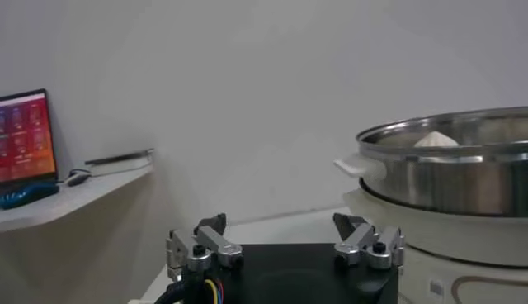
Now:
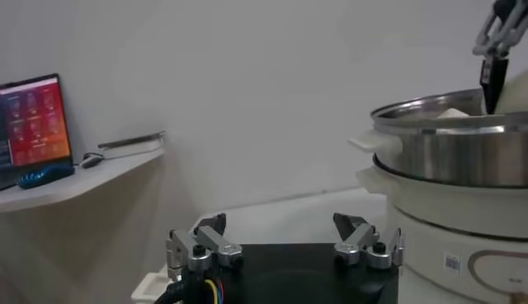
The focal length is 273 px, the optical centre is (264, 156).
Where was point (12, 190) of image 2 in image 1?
out of view
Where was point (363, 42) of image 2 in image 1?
[350, 63]
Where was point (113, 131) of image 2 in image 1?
[101, 147]
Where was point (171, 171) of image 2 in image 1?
[159, 188]
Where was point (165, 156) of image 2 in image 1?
[153, 173]
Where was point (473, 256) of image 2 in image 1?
[456, 282]
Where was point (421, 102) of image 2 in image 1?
[406, 124]
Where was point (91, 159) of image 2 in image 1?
[77, 177]
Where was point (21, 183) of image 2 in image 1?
[1, 203]
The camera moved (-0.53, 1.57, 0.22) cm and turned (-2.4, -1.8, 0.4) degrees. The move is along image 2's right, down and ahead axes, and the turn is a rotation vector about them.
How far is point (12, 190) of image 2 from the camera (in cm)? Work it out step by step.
Same point in image 1: out of view, so can't triangulate
Estimated depth ≈ 50.0 cm
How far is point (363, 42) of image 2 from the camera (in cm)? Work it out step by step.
Same point in image 1: (350, 63)
Lens distortion: small
Corrected for the turn = (350, 63) rotated by (2.4, 1.8, -0.4) degrees = (360, 48)
Parallax in y = 48 − 42 = 6 px, too small to triangulate
Estimated depth ≈ 64.3 cm
